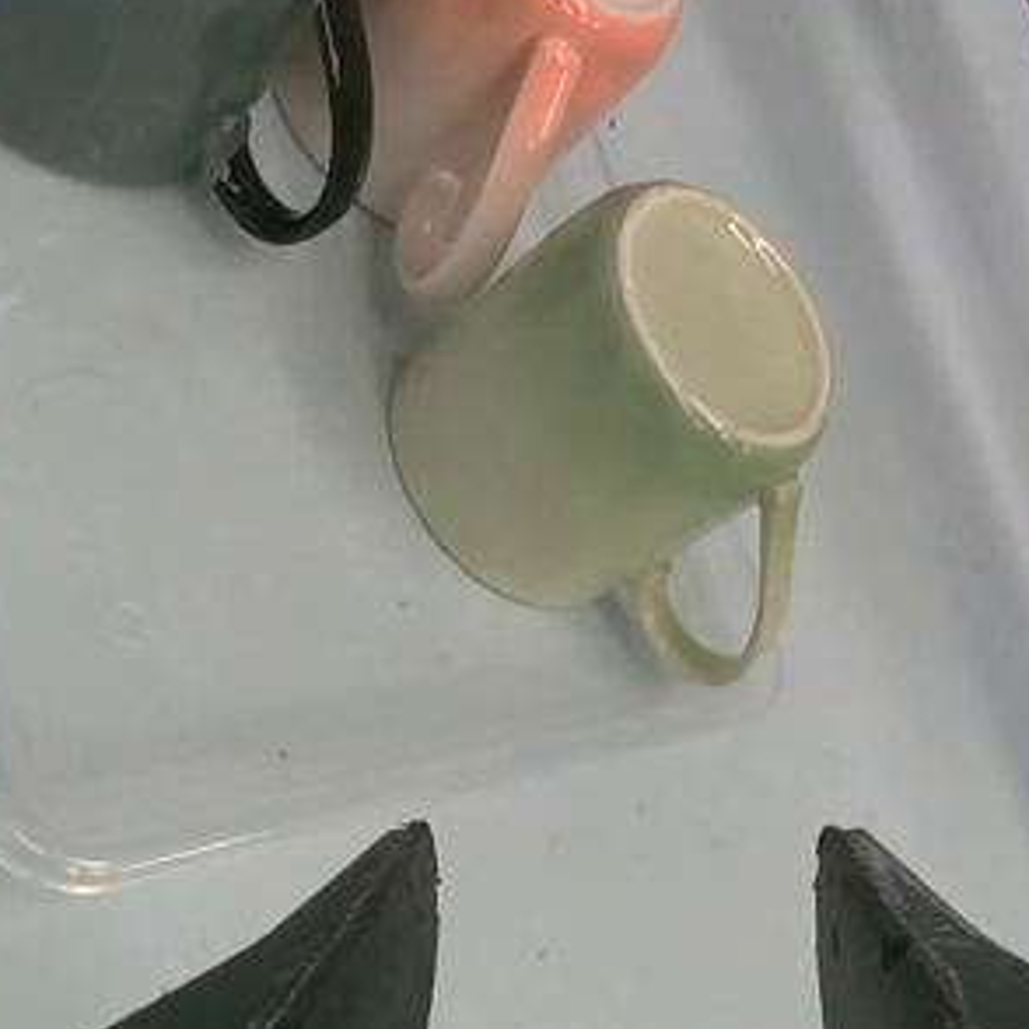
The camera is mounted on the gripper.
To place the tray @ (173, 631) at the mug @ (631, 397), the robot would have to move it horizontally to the right in the image.
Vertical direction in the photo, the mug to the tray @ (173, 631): down.
